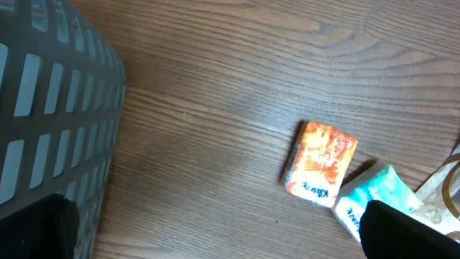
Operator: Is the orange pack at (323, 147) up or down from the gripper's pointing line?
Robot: Down.
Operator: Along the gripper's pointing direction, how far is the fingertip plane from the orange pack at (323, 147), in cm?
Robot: 18.6 centimeters.
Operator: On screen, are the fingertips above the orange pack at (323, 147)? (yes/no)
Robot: No.
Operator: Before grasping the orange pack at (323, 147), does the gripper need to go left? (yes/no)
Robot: No.
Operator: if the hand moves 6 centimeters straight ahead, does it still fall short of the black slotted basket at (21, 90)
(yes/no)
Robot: No.
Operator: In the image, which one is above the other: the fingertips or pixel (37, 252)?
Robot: The fingertips.
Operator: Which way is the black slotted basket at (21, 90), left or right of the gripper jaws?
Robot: Left.
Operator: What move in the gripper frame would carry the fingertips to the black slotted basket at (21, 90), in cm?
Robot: 7.8 centimeters left, 2.5 centimeters up, 4.1 centimeters forward.
